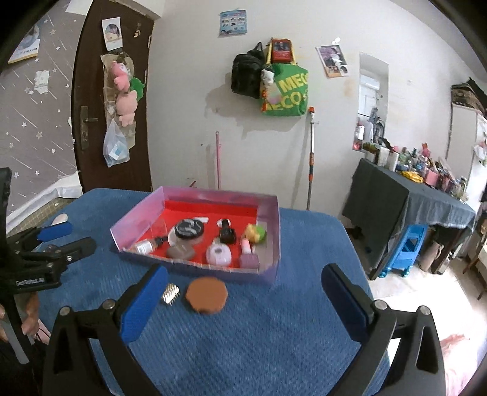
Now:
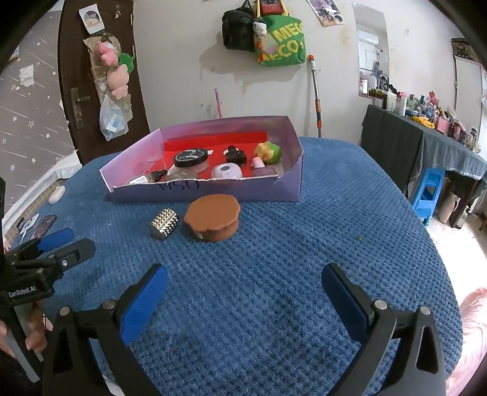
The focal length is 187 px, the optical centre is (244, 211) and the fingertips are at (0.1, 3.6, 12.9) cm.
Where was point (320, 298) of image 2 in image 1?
[275, 360]
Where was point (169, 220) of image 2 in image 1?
[174, 294]
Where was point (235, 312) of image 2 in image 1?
[219, 364]
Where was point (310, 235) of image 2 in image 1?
[275, 317]
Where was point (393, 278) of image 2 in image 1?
[332, 351]
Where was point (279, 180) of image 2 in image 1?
[259, 275]
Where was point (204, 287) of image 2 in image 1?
[199, 346]
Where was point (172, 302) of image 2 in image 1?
[177, 353]
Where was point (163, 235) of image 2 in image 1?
[168, 304]
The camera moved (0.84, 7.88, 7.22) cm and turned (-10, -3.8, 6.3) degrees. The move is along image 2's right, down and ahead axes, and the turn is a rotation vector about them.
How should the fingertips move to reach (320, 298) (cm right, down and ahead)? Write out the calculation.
Same point in image 1: (275, 360)
Lens distortion: too large to triangulate
Depth by eye: about 13.3 cm
Right of the camera: about 6.3 cm
Down from the camera: about 7.1 cm
Offset = (right, down, depth) - fingertips = (6.3, 7.1, 13.3) - (0.1, 3.6, 12.9) = (6.2, 3.5, 0.4) cm
If I closed now, would that point be between the fingertips? no
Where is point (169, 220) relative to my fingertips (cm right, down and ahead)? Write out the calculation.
Same point in image 1: (174, 294)
Lens distortion: too large to triangulate
Depth by eye: about 20.4 cm
Right of the camera: about -8.6 cm
Down from the camera: about 1.1 cm
Offset = (right, down, depth) - fingertips = (-8.6, 1.1, 20.4) - (0.1, 3.6, 12.9) = (-8.7, -2.5, 7.5) cm
If I closed now, would that point be between the fingertips? no
